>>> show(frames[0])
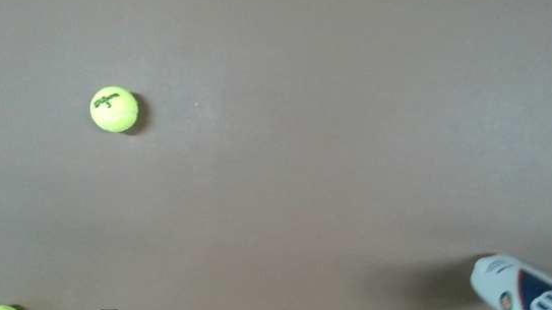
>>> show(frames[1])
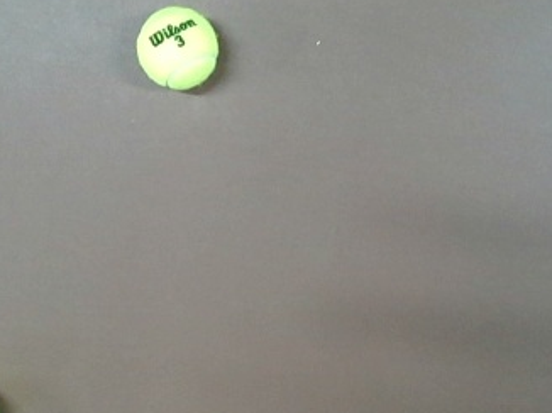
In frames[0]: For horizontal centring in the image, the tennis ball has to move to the right.
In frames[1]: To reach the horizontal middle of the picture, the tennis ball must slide right.
